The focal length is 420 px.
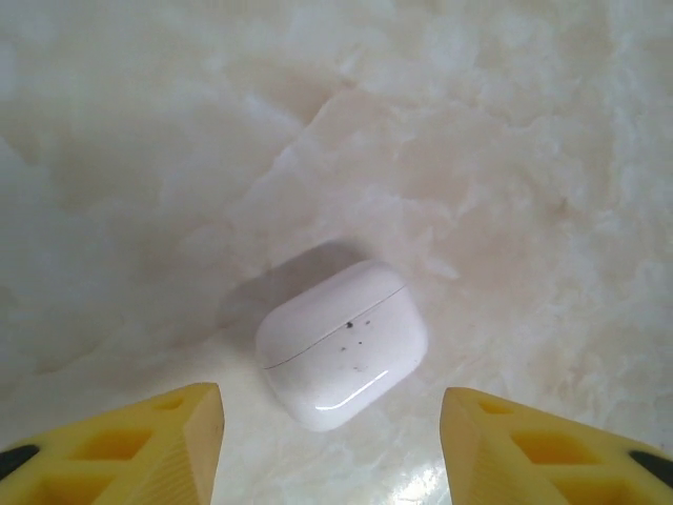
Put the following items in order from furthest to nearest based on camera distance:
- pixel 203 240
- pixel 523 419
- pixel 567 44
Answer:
1. pixel 567 44
2. pixel 203 240
3. pixel 523 419

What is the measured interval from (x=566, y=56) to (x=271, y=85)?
18.2 centimetres

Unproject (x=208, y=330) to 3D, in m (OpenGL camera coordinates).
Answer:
(-0.041, -0.025, -0.140)

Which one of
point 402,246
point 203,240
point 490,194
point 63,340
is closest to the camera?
point 63,340

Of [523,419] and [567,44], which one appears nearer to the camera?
[523,419]

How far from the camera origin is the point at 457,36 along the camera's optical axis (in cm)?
20.7

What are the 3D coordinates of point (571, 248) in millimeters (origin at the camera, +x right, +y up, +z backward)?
(125, 4, -212)

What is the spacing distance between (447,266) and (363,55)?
101mm

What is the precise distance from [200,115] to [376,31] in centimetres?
9.4

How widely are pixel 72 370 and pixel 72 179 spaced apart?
0.06 m

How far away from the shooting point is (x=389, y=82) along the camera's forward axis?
18.6cm

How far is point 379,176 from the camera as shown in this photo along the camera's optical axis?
17.6cm

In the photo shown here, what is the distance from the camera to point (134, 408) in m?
0.07

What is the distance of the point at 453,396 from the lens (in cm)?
8.4

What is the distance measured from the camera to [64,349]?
0.407 feet

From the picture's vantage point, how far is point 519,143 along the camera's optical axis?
8.30 inches

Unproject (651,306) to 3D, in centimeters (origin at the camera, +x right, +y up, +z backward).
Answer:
(18.0, -2.8, -22.9)

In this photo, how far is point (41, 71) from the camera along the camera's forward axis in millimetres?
134

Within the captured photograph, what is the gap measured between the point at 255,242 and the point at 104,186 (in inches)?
2.08

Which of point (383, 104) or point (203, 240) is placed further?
point (383, 104)

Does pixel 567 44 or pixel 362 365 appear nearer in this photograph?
pixel 362 365

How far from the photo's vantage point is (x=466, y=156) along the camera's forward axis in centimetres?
19.6

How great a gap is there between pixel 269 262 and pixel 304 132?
55mm
